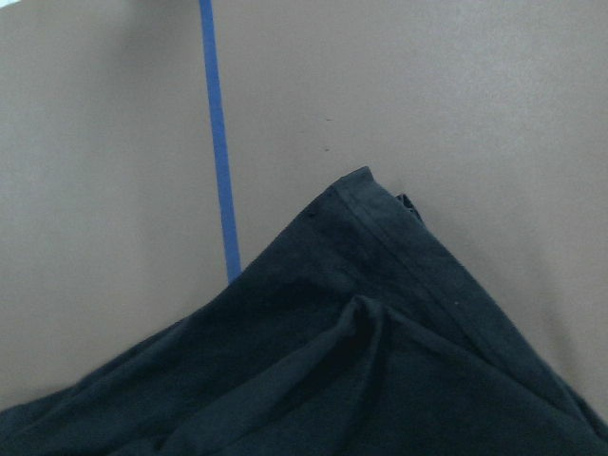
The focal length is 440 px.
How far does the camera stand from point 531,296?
239mm

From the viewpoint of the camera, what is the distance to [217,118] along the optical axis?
31.2 cm

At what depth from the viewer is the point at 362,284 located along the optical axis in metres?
0.252

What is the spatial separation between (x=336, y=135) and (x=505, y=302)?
14.3cm

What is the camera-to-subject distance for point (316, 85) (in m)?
0.298

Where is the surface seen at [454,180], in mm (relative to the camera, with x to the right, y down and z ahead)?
(89, -27, 263)

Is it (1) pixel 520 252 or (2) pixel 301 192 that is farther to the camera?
(2) pixel 301 192

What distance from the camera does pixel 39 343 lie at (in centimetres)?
30.7

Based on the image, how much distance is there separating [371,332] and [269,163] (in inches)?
5.06

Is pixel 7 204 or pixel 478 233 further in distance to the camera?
pixel 7 204

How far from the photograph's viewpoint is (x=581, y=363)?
227 mm

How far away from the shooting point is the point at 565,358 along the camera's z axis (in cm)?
22.9

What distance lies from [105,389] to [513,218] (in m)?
0.268

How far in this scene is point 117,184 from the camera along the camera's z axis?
0.320 m

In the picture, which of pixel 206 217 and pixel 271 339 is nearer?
pixel 271 339

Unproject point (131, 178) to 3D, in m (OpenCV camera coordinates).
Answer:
(-0.126, -0.035, 0.318)

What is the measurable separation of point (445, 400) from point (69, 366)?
0.243 m

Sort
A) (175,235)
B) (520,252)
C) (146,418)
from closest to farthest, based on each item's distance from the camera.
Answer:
1. (520,252)
2. (146,418)
3. (175,235)

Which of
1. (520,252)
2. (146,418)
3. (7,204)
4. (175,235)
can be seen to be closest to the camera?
(520,252)

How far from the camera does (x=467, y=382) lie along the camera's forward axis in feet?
0.734

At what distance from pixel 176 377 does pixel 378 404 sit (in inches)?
4.79

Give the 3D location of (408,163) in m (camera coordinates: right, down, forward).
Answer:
(0.064, -0.039, 0.271)

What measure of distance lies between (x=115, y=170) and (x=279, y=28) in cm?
15.8
